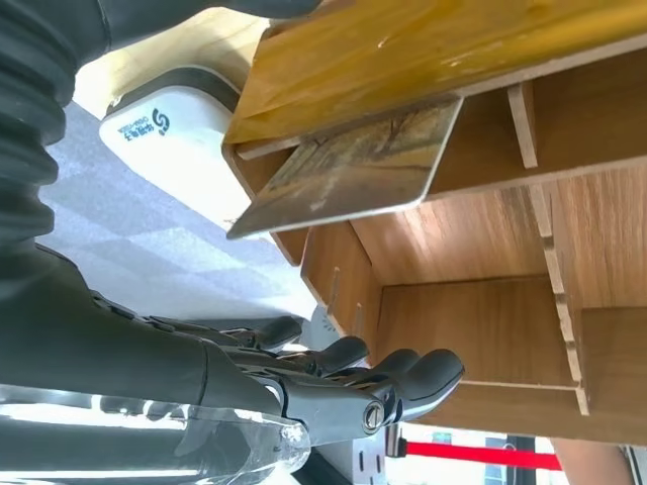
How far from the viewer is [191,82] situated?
0.658 feet

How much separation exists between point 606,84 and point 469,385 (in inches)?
5.96

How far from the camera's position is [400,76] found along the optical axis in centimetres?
12.4

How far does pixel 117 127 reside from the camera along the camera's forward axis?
227mm

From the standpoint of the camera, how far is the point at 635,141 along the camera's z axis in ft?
0.353

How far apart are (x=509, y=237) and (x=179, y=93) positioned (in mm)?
163

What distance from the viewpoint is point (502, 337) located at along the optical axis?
19.4 cm

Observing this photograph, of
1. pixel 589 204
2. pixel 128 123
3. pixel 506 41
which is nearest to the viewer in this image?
pixel 506 41

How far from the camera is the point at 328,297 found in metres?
0.200

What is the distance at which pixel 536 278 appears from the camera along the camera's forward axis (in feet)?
0.653

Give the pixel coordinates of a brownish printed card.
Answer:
[354,167]

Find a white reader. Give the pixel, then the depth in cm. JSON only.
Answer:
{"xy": [167, 136], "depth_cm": 21.9}

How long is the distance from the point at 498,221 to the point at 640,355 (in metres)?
0.085

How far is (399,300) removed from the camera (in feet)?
0.767

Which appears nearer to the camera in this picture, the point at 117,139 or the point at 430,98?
the point at 430,98

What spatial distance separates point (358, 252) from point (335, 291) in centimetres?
3.1

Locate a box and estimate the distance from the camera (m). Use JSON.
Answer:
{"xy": [627, 244], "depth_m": 0.172}

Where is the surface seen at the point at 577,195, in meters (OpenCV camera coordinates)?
(0.101, -0.019, 0.167)

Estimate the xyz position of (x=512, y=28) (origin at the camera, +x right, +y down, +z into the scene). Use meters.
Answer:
(0.047, -0.054, 0.106)

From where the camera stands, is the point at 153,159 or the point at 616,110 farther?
the point at 153,159
